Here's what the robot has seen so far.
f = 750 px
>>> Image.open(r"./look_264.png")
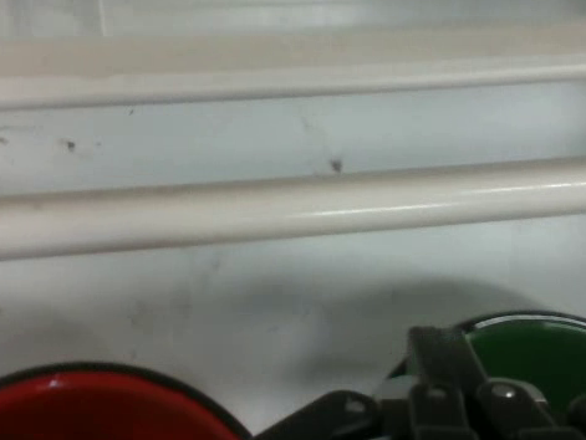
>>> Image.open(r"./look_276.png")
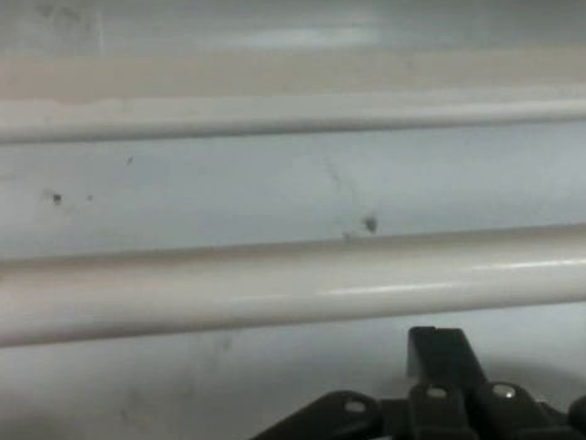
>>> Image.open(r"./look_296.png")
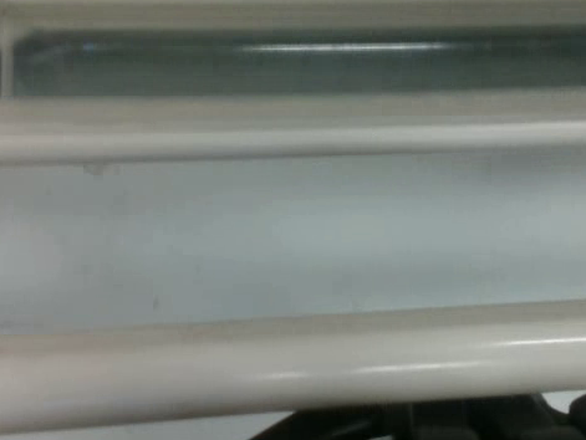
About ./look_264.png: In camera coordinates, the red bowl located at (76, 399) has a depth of 28.6 cm.
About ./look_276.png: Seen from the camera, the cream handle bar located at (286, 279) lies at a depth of 18.0 cm.
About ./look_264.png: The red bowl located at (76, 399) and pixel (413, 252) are 17.8 cm apart.
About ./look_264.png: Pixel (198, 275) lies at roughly 36.3 cm from the camera.
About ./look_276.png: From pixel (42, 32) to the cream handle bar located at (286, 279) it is 20.5 cm.
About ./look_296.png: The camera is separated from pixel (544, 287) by 33.4 cm.
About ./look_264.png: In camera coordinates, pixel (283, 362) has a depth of 36.7 cm.
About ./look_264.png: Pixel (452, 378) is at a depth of 14.4 cm.
